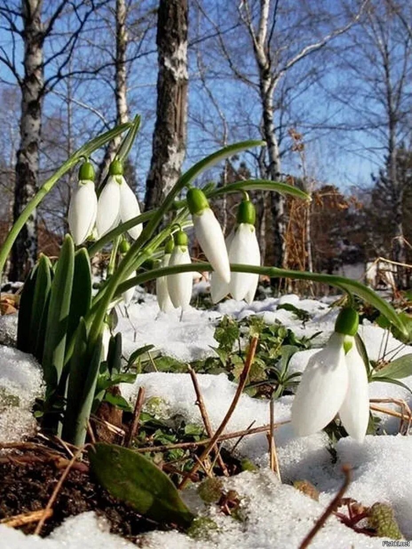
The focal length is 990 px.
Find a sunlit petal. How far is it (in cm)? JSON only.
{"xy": [320, 388], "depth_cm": 21.6}
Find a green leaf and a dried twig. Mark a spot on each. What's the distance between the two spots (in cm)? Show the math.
Green leaf: pixel (58, 315), depth ≈ 26.5 cm
Dried twig: pixel (208, 440), depth ≈ 25.3 cm
Gap across the image ≈ 5.1 cm
Depth gap = 26.5 - 25.3 = 1.2 cm
Distance = √(gap across the image² + depth gap²) = √(5.1² + 1.2²) = 5.2 cm
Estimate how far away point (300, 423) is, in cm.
21.7
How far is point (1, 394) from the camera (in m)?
0.264
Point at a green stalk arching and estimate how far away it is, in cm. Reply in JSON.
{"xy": [279, 273], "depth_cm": 23.7}
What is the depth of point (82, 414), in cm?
25.0
